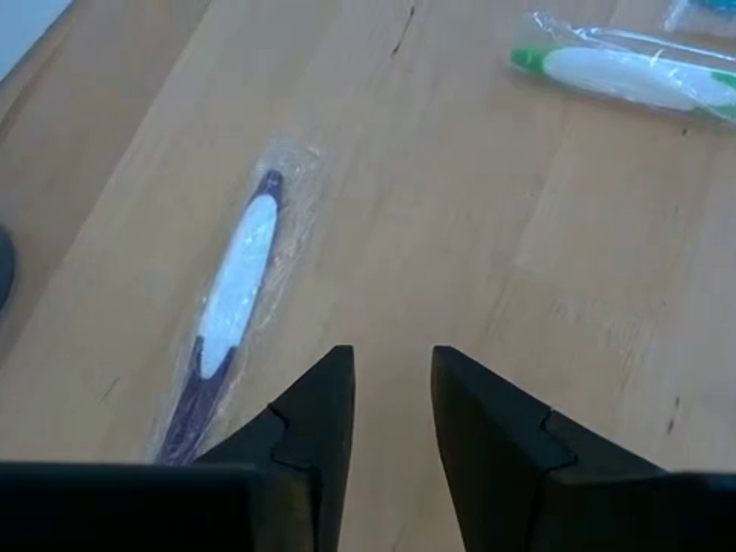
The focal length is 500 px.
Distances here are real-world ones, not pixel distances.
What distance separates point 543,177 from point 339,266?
0.245ft

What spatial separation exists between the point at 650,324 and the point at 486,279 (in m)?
0.052

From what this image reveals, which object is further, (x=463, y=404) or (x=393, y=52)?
(x=393, y=52)

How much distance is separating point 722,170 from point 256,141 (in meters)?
0.157

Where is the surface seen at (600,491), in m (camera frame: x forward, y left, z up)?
(0.048, -0.022, -0.021)

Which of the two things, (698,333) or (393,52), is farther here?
(393,52)

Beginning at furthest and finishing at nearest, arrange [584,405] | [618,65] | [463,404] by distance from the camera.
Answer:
[618,65]
[584,405]
[463,404]

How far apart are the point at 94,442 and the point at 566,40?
0.211 meters

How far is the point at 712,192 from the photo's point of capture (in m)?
0.167

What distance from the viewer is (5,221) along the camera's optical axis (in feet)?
0.557

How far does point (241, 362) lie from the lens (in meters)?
0.157

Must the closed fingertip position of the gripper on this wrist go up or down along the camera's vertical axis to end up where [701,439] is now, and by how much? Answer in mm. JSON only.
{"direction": "down", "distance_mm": 28}

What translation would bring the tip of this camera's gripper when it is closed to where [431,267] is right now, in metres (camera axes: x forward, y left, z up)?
(0.053, -0.016, 0.023)

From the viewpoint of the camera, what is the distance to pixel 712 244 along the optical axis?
0.534 ft

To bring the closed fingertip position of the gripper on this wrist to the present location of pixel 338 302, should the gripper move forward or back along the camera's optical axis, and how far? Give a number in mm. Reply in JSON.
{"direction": "forward", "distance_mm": 51}

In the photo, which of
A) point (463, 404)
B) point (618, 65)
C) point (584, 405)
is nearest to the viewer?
point (463, 404)

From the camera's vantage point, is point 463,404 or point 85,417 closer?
point 463,404

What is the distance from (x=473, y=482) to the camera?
0.263 ft

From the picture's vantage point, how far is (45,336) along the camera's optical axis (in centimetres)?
16.0

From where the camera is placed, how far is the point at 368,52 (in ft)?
0.596

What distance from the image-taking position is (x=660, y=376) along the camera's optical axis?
15.4 cm

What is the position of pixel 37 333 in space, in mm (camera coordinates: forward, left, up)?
(160, 111, -19)

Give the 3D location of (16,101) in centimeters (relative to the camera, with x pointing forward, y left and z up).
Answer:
(18.0, 13.3, 6.6)

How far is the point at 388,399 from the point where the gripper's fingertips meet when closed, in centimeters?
4.7

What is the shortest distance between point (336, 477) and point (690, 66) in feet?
0.596

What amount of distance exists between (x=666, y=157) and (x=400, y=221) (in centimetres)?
9.1

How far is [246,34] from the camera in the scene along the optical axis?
18.5 centimetres
